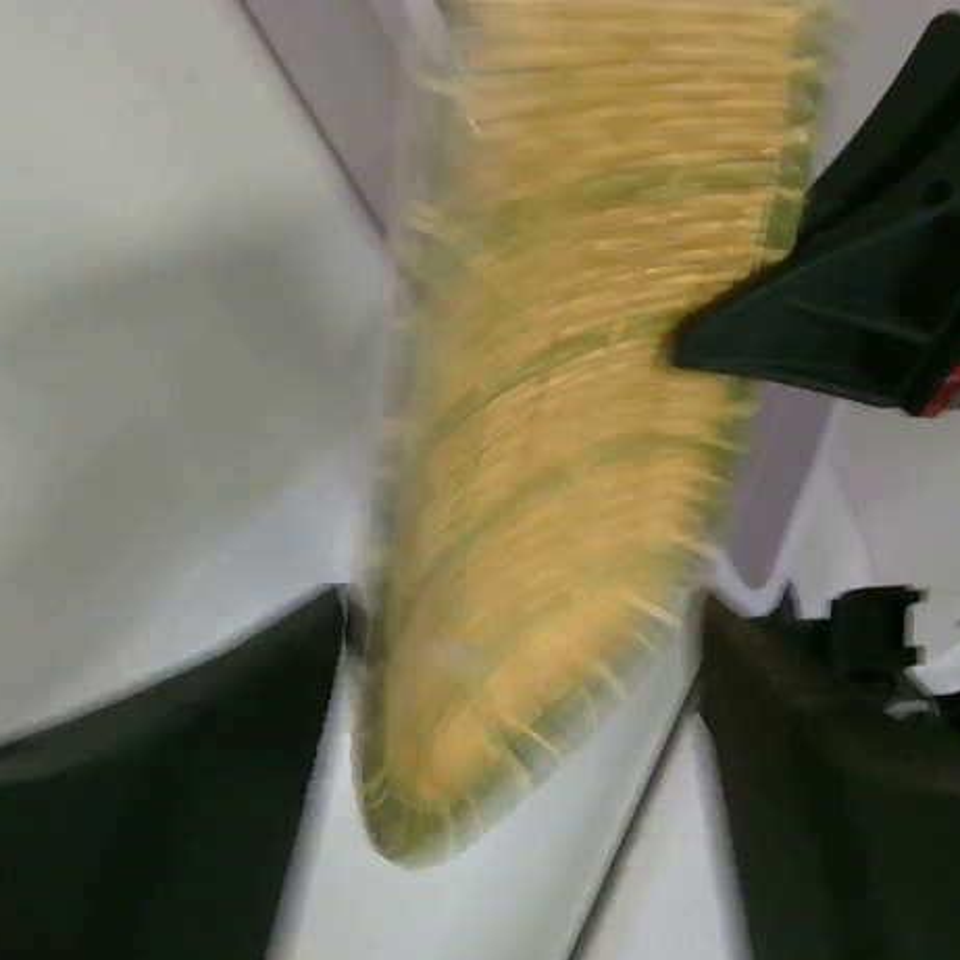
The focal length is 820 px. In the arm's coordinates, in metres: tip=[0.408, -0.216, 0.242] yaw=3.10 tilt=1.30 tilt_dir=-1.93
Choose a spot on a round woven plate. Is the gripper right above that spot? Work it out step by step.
Round woven plate: at (613, 155)
Where the gripper would land: (60, 660)
Offset right in the image: about 0.016 m
Offset up in the image: about 0.100 m
Image right, in the arm's axes = (cos(yaw), sin(yaw)) = (cos(3.10), sin(3.10)) = (-0.999, 0.042)
Image up, in the arm's axes = (-sin(yaw), cos(yaw)) = (-0.042, -0.999)
Move = offset right * image right + offset up * image up = 0.016 * (-0.999, 0.042) + 0.100 * (-0.042, -0.999) = (-0.020, -0.099) m
New position = tip + move = (0.408, -0.216) + (-0.020, -0.099) = (0.388, -0.315) m
Distance to move = sqrt((-0.020)^2 + (-0.099)^2) = 0.101 m
Lined up (within 0.02 m)? 0.101 >= 0.02, so no
